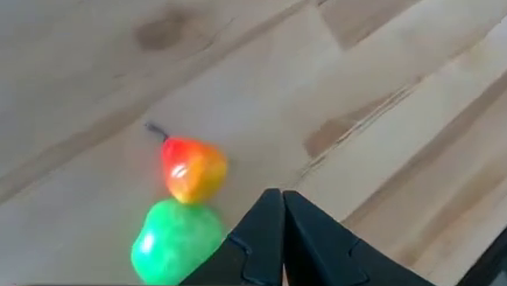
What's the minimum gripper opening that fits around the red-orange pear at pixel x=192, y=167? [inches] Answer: 1.3 inches.
